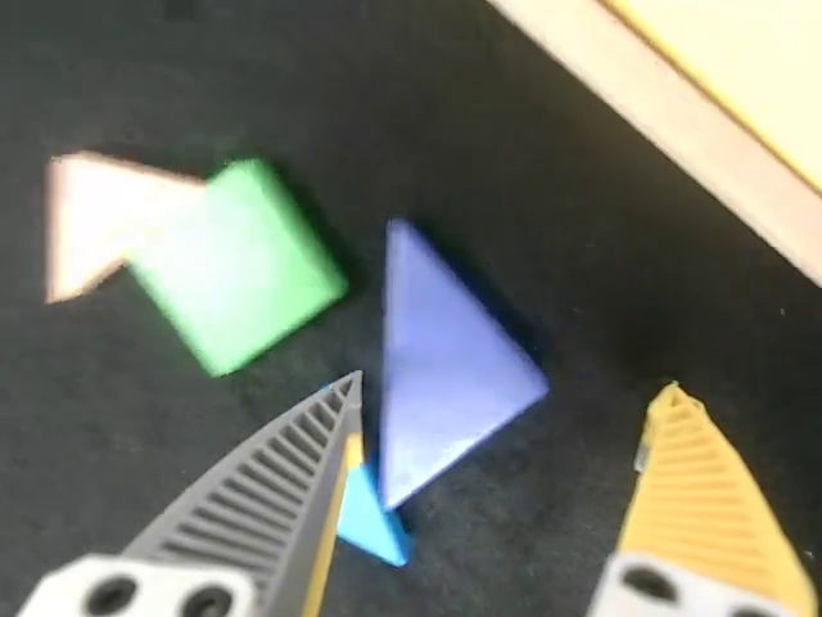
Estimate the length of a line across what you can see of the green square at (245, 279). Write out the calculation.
Real size ≈ 3.4 cm
Edge pixels: (195, 212), (286, 334)
Size in pixels = √((286 - 195)² + (334 - 212)²) = 152 px
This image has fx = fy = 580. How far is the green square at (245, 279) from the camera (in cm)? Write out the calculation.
Distance = focal length · real size / size in pixels = 580 · 3.4 / 152 = 13.0 cm
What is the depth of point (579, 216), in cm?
12.1
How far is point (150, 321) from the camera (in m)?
0.146
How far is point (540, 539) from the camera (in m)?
0.142
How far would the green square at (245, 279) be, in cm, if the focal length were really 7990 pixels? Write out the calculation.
Distance = focal length · real size / size in pixels = 7990 · 3.4 / 152 = 178.7 cm
